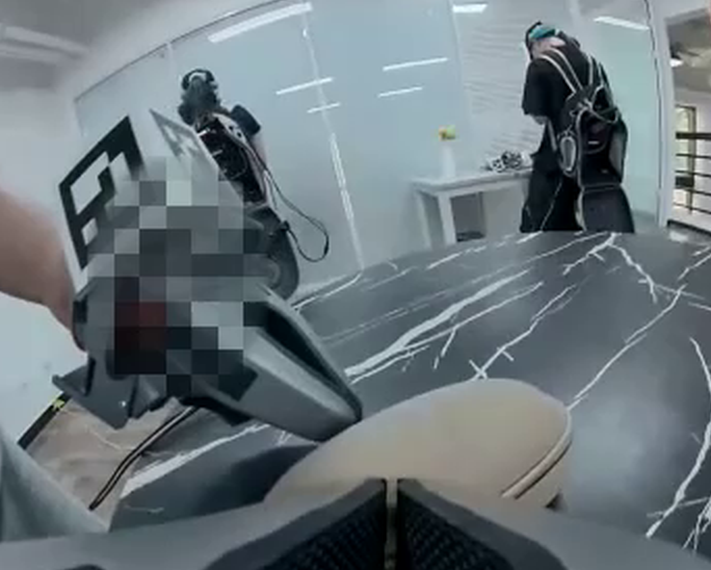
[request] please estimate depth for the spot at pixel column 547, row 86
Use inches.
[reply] Close to 45.6 inches.
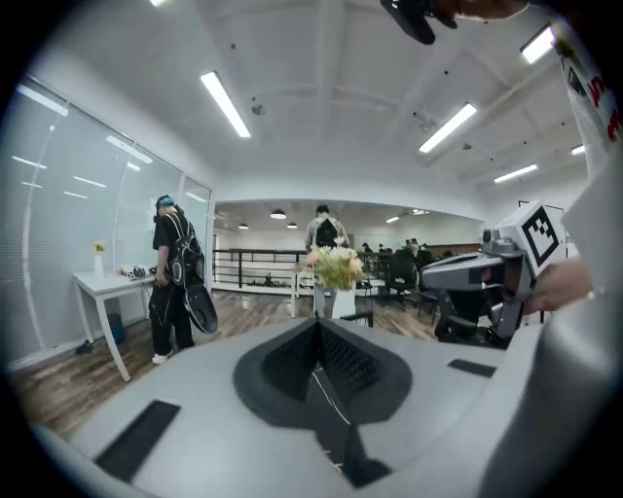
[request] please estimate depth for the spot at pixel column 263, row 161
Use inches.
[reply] Close to 120.9 inches.
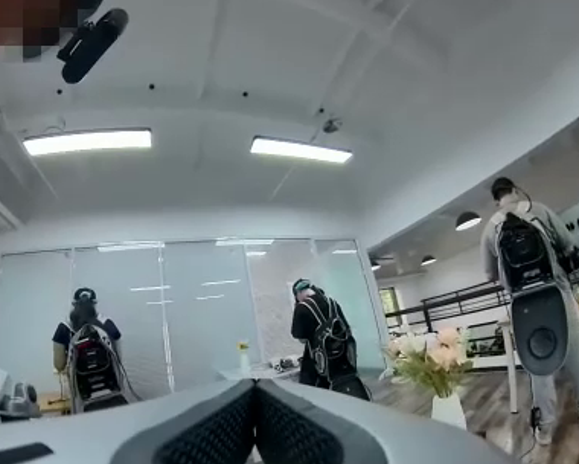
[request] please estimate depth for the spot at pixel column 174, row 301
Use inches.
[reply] Close to 94.1 inches.
